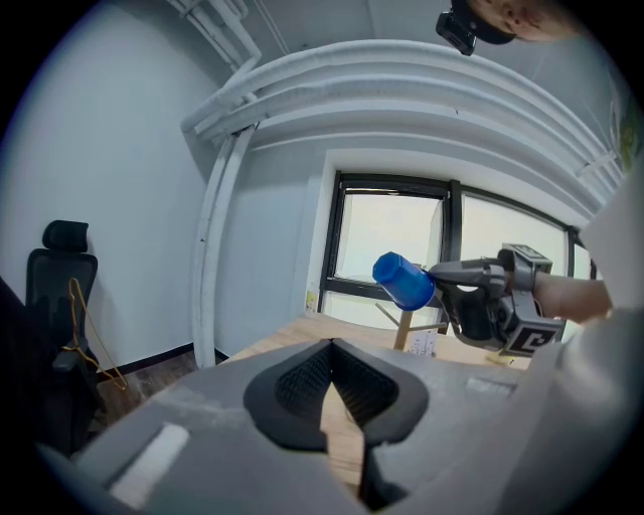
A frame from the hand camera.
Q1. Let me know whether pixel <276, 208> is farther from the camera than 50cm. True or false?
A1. true

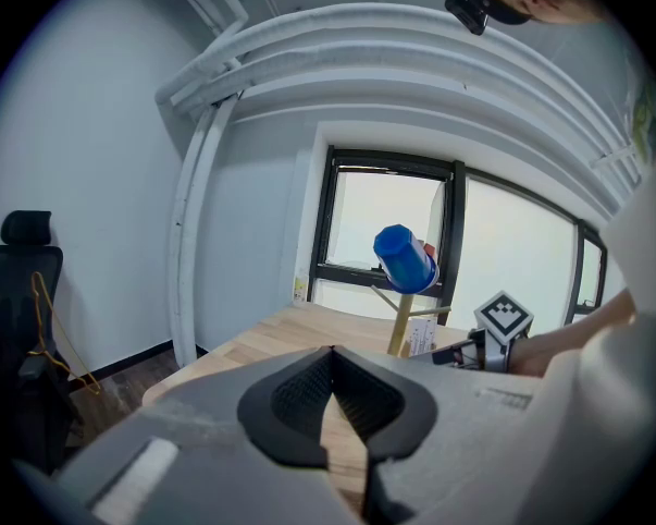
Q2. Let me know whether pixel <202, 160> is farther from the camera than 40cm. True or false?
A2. true

